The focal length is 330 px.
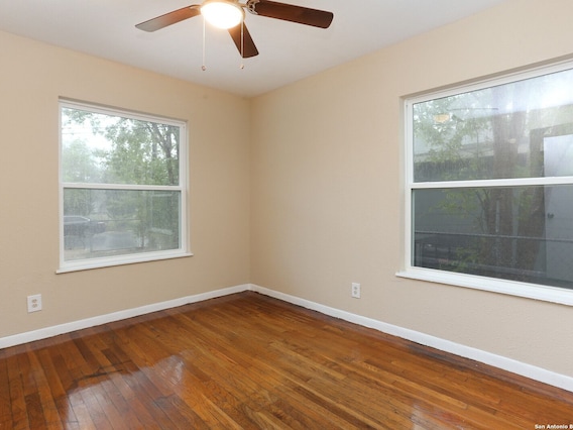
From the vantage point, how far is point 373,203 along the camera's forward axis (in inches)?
119

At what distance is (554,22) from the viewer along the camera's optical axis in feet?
6.66

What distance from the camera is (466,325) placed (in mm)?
2465

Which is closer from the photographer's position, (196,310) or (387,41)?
(387,41)

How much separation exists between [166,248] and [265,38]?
244 cm

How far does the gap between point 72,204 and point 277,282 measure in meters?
2.28

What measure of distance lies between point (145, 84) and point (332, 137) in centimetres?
200

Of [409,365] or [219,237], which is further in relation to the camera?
[219,237]

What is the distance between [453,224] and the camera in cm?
266

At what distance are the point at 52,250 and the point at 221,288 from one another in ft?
5.95

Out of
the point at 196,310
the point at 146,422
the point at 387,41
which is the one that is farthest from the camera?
the point at 196,310

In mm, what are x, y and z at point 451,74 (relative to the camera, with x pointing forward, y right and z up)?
(2498, 1262, 1075)

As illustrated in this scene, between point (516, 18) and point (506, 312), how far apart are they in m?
2.00

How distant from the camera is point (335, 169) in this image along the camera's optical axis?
3.36 m

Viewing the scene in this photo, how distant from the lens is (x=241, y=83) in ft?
12.5

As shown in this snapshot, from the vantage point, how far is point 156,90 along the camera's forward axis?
358 centimetres

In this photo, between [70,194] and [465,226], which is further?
[70,194]

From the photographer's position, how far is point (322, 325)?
3.18 meters

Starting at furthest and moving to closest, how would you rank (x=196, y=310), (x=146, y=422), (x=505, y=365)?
(x=196, y=310)
(x=505, y=365)
(x=146, y=422)

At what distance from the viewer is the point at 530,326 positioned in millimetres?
2161

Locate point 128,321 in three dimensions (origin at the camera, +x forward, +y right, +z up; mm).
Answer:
(3355, -1553, -1050)

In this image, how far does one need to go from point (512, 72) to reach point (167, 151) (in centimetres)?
329

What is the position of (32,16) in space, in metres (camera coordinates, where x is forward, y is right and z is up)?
(2.51, -1.85, 1.45)
